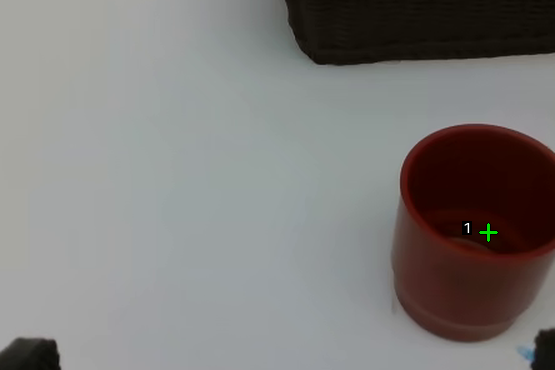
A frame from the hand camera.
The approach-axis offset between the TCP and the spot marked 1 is 11.5 inches.
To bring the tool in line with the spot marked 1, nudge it right.
